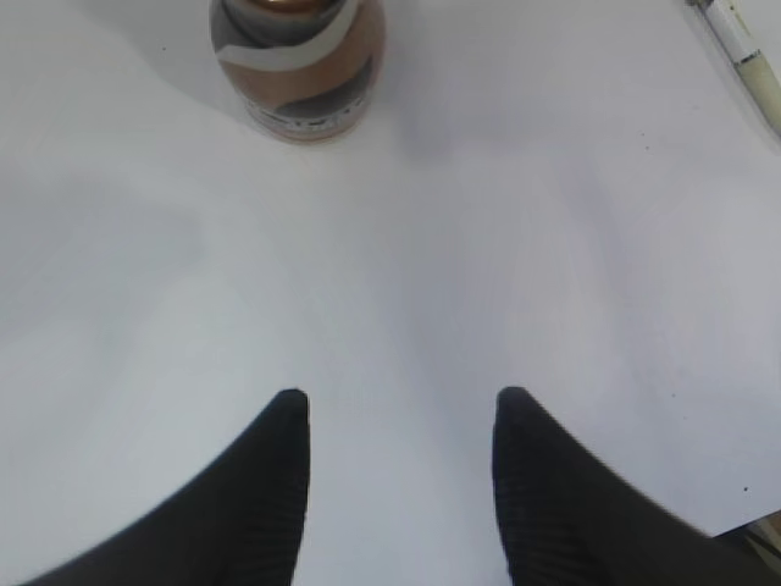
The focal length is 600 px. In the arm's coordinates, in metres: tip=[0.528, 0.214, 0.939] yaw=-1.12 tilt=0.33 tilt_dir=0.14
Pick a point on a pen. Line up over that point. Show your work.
Pen: at (752, 66)
Where the gripper would land: (361, 320)
Offset right in the picture ≈ 0.187 m
Offset up in the picture ≈ 0.123 m
Picture right, in the arm's axes = (cos(yaw), sin(yaw)) = (cos(-1.12), sin(-1.12)) = (0.436, -0.900)
Picture up, in the arm's axes = (-sin(yaw), cos(yaw)) = (0.900, 0.436)
Move = offset right × picture right + offset up × picture up = 0.187 × (0.436, -0.900) + 0.123 × (0.900, 0.436) = (0.192, -0.115) m
New position = tip + move = (0.528, 0.214) + (0.192, -0.115) = (0.720, 0.099) m
Length of the move = √(0.192² + (-0.115)²) = 0.224 m
Lined up to begin with (within 0.02 m)? 0.224 ≥ 0.02, so no
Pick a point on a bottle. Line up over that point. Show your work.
Bottle: at (302, 60)
Where the gripper would land: (361, 320)
Offset right in the picture ≈ -0.023 m
Offset up in the picture ≈ 0.091 m
Picture right, in the arm's axes = (cos(yaw), sin(yaw)) = (cos(-1.12), sin(-1.12)) = (0.436, -0.900)
Picture up, in the arm's axes = (-sin(yaw), cos(yaw)) = (0.900, 0.436)
Move = offset right × picture right + offset up × picture up = -0.023 × (0.436, -0.900) + 0.091 × (0.900, 0.436) = (0.072, 0.060) m
New position = tip + move = (0.528, 0.214) + (0.072, 0.060) = (0.600, 0.274) m
Length of the move = √(0.072² + 0.060²) = 0.094 m
Lined up to begin with (within 0.02 m)? 0.094 ≥ 0.02, so no
